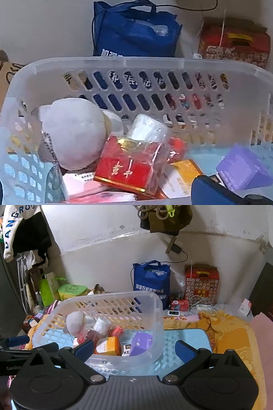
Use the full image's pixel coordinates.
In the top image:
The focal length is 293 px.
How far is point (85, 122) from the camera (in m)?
0.270
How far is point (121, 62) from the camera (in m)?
0.300
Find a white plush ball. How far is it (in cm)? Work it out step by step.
Location: (75, 133)
Opposite edges: (48, 104), (101, 152)
Span in the image = sqrt((101 - 48)**2 + (152 - 104)**2) = 72 px
True span ~ 6.9 cm
Distance = focal length * true span / span in the image = 293 * 6.9 / 72 = 28.1 cm
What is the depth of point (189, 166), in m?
0.282
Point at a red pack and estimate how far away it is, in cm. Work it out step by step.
Location: (130, 167)
Opposite edges: (101, 154), (162, 172)
Span in the image = sqrt((162 - 101)**2 + (172 - 154)**2) = 64 px
True span ~ 5.9 cm
Distance = focal length * true span / span in the image = 293 * 5.9 / 64 = 27.0 cm
